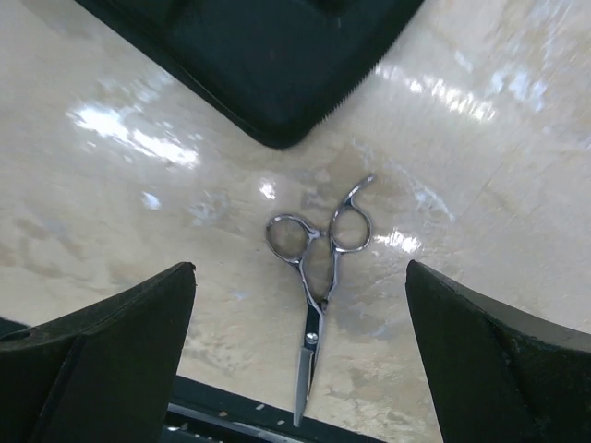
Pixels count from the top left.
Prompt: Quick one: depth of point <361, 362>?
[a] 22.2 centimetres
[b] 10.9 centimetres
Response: [a]

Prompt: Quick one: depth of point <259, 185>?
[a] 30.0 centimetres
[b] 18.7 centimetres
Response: [b]

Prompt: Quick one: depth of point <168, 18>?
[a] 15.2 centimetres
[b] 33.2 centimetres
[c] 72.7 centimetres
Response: [a]

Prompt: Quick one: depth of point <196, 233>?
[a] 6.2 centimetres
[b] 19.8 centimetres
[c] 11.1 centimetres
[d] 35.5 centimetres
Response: [b]

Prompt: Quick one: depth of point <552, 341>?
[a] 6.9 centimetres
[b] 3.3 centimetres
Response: [a]

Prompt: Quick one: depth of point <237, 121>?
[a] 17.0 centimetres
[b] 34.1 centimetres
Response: [a]

